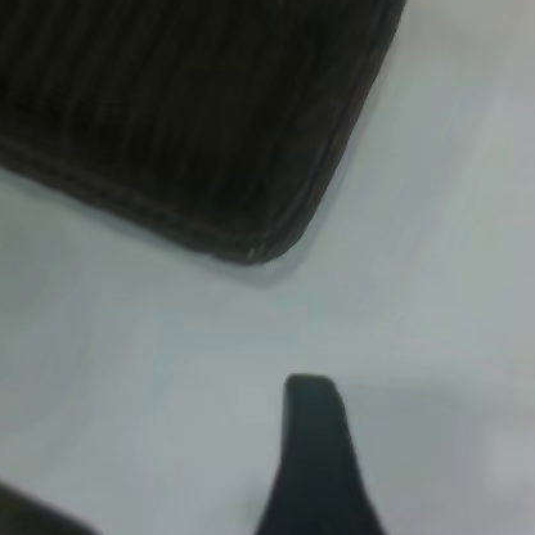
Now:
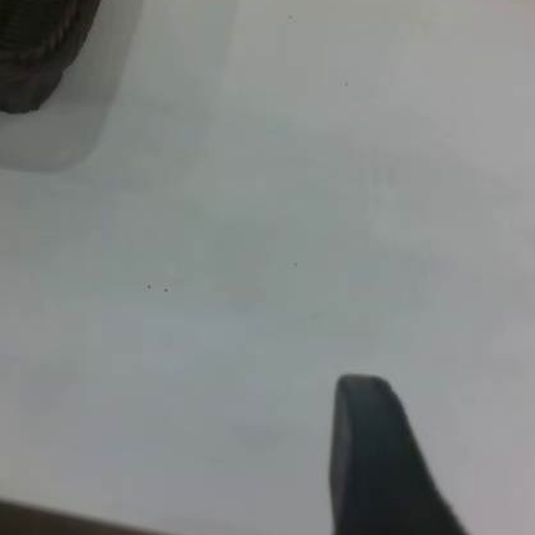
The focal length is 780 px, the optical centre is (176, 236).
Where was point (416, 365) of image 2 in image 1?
out of view
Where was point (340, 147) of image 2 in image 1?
out of view
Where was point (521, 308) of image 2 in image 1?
out of view
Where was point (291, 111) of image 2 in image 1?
[518, 258]
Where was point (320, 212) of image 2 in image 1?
[529, 386]
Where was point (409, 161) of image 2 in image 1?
out of view
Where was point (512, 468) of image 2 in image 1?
out of view
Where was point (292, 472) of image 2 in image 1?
out of view
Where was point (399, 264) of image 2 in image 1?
out of view
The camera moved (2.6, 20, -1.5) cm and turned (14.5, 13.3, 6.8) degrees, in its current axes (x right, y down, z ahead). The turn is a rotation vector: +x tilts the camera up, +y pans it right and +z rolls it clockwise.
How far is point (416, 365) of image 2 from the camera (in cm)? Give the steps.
Same point in image 1: out of view, so can't triangulate
Depth ≈ 43.6 cm
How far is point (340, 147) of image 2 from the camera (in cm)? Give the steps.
Same point in image 1: out of view, so can't triangulate
Depth ≈ 49.6 cm
